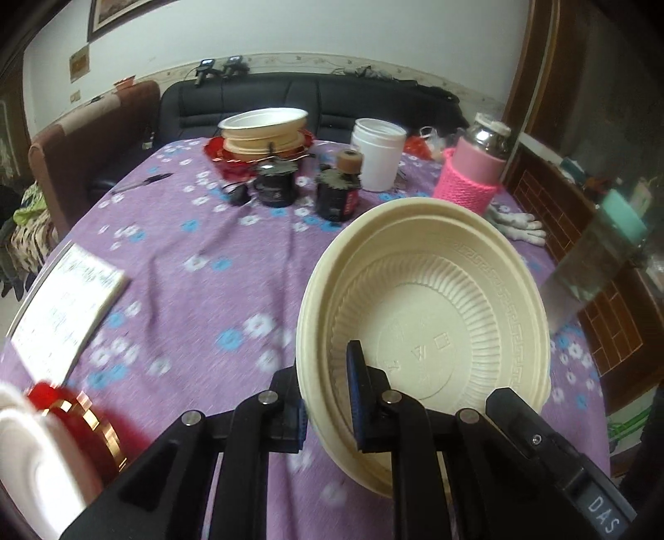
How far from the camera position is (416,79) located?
42.97 inches

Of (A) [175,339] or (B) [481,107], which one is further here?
(B) [481,107]

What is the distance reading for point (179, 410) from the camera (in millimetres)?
162

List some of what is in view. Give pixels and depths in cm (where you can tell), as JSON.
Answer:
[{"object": "notebook", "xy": [67, 308]}, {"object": "pen", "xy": [145, 181], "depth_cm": 37.2}, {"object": "cream plastic bowl", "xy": [432, 299], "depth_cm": 14.7}, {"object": "purple flowered tablecloth", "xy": [199, 265], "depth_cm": 25.8}, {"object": "pink knitted-sleeve flask", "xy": [473, 165], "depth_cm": 24.7}, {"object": "white plate", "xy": [25, 457]}]

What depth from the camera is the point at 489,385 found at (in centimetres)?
12.1

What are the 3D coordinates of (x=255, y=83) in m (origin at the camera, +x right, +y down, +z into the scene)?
(-0.390, -1.045, 1.009)

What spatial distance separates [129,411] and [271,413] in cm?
18.6

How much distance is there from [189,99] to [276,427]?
62.49 inches

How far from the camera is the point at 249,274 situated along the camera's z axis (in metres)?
0.26

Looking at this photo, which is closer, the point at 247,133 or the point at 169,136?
the point at 247,133

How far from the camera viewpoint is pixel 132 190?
350 millimetres

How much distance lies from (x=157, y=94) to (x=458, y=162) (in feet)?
6.17

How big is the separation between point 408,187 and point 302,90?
1.05 m

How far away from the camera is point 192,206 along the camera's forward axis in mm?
332

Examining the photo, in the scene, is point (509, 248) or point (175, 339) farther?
point (175, 339)

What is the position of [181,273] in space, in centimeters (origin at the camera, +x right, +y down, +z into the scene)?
(-16.2, -0.9, 24.9)

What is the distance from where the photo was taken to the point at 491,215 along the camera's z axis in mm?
371

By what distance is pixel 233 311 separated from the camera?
22.8cm
